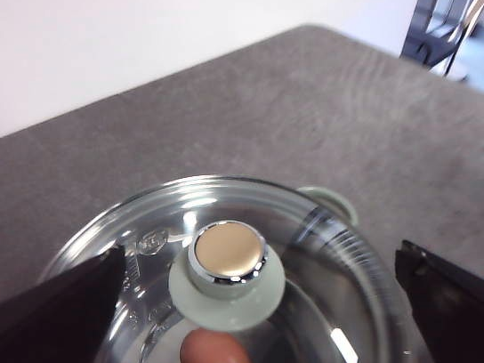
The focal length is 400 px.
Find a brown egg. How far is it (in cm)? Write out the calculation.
Pixel: (215, 360)
Endpoints: (180, 357), (247, 357)
Span in pixels = 247 - 180 = 67 px
Real span ≈ 5.0 cm
Depth = focal length · real span / span in pixels = 400 · 5.0 / 67 = 29.9 cm
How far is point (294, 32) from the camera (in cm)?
92.8
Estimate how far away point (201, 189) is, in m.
0.343
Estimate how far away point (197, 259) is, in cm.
23.1
